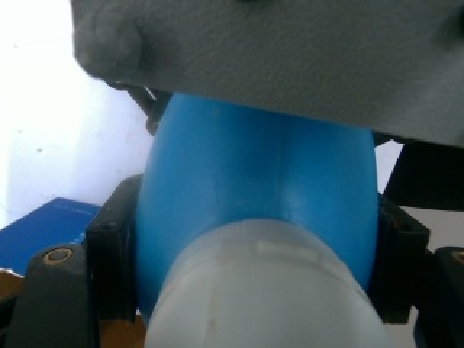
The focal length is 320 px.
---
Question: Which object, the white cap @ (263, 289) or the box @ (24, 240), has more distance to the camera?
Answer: The box.

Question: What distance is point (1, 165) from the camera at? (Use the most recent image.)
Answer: 37.6 cm.

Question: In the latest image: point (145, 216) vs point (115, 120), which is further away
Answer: Point (115, 120).

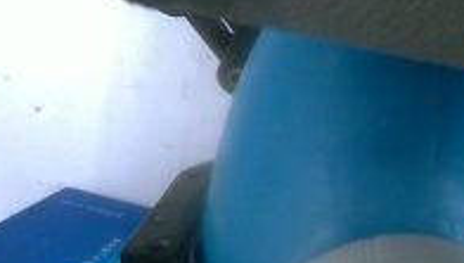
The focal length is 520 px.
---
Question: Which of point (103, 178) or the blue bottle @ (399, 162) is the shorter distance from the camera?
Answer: The blue bottle @ (399, 162).

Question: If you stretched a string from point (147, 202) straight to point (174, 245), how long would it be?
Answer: 34.0 cm.

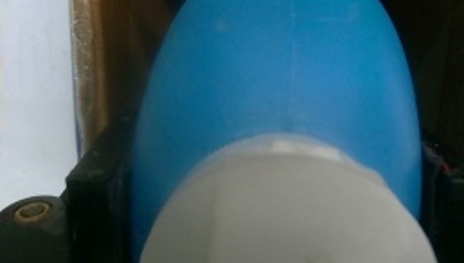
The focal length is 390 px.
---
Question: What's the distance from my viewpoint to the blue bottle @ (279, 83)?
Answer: 6.8 cm.

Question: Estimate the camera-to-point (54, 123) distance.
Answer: 26.6 cm.

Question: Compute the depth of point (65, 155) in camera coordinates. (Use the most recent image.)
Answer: 27.1 cm.

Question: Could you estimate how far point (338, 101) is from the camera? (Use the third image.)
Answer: 6.9 cm.

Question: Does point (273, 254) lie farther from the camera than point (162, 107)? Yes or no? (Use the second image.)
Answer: No.

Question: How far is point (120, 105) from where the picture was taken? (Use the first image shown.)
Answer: 35.4 cm.

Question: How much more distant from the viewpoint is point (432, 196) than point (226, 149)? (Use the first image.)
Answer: 43.0 cm.

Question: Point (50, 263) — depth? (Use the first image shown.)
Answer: 6.5 cm.

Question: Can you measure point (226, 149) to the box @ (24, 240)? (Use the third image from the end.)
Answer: 29.6 cm.

